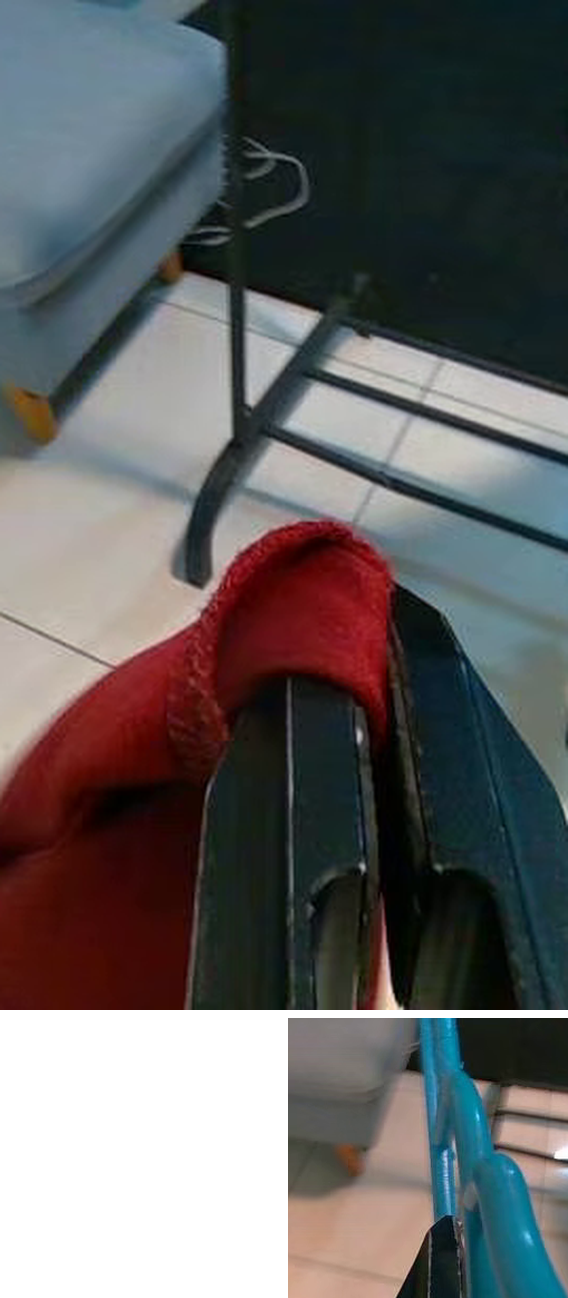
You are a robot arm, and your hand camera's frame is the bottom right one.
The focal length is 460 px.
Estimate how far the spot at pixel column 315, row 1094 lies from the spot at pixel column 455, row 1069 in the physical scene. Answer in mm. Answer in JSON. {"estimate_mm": 752}
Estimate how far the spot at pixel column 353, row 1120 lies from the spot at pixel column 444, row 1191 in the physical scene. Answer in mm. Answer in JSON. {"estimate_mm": 767}
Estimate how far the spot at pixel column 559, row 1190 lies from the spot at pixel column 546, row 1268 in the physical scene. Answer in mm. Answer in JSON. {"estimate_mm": 1017}
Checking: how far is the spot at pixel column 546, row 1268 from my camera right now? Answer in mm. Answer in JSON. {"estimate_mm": 65}
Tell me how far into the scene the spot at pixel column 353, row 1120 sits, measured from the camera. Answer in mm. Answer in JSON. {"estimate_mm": 875}
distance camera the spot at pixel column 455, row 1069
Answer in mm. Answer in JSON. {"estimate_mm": 110}
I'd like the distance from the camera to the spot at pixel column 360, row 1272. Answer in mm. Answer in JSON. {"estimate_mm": 915}
